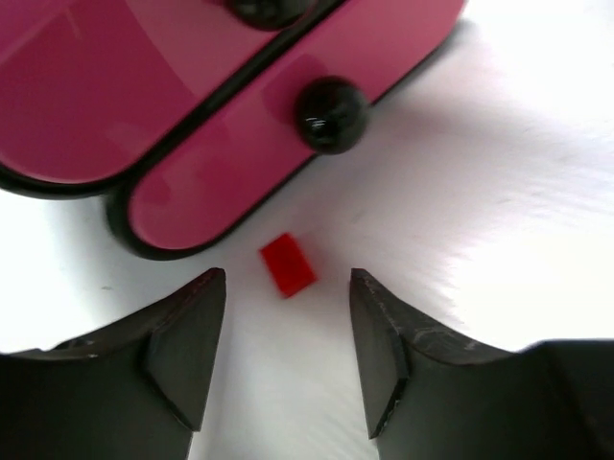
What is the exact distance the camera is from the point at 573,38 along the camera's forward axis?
0.159 meters

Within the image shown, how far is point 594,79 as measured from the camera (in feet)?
0.489

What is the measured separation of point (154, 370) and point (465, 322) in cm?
10.2

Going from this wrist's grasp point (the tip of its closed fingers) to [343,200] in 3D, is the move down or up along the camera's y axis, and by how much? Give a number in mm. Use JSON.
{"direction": "up", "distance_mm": 31}

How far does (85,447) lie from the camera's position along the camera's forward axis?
62mm

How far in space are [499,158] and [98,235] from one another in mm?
208

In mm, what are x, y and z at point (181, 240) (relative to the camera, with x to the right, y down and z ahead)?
(-52, 3, 167)

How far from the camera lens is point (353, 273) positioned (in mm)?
139

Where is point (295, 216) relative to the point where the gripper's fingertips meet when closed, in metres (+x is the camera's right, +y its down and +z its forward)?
(0.003, -0.025, 0.024)

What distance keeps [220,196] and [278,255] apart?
3.6 centimetres

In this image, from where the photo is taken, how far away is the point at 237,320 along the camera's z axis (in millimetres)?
162

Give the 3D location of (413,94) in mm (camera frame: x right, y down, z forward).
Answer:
(54, -66, 177)

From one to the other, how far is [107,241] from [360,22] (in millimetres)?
170

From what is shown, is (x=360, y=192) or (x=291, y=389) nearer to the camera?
(x=291, y=389)

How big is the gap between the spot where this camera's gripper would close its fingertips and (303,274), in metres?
0.009

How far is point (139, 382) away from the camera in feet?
0.241

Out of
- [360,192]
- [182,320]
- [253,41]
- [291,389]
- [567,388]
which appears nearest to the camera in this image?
[567,388]

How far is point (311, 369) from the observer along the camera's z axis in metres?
0.143

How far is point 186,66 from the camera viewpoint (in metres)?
0.114

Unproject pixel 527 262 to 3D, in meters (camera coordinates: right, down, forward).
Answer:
(0.080, 0.010, 0.131)

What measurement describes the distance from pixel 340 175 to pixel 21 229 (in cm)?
21.4

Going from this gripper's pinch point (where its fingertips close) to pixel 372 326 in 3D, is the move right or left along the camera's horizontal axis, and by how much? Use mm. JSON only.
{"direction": "right", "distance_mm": 25}

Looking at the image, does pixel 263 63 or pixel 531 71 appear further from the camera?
pixel 531 71

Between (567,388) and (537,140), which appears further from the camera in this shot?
(537,140)

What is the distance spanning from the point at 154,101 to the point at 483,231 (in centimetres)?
12.3

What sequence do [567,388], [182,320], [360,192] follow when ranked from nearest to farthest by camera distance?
[567,388], [182,320], [360,192]

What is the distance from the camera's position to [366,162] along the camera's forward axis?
17.1cm
